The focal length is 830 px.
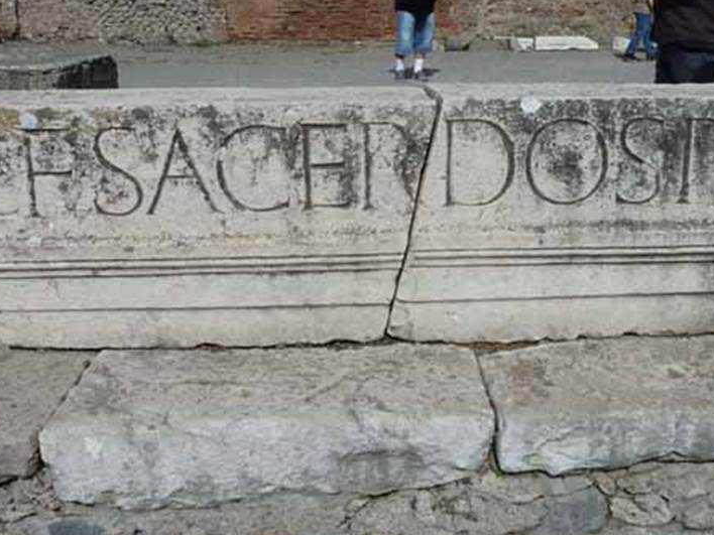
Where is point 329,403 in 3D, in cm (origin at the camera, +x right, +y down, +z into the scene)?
(-7, 34, 210)

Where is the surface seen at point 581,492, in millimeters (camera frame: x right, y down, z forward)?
(564, 564, 2092)

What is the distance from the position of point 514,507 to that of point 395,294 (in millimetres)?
649

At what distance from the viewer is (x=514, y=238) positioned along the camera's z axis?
227 centimetres

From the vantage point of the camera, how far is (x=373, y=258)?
2.31m

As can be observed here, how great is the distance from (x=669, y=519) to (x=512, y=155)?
102 cm

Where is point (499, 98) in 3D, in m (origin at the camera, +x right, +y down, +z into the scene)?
(0.38, -0.45, 2.19)

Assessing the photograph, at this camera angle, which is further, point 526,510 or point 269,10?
point 269,10

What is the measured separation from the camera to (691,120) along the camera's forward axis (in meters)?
2.20

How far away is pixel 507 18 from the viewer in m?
14.3

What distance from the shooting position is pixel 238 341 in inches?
94.6

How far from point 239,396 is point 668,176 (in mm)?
1288

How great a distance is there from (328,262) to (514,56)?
10.5m

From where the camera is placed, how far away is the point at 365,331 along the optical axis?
7.89 ft

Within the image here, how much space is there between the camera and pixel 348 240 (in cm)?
229

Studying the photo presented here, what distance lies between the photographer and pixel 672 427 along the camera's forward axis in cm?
201

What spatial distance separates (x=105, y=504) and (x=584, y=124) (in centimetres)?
156

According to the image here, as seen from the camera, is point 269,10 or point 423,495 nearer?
point 423,495

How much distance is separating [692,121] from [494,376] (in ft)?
2.88

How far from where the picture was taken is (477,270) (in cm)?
232

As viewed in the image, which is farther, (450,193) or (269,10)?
(269,10)
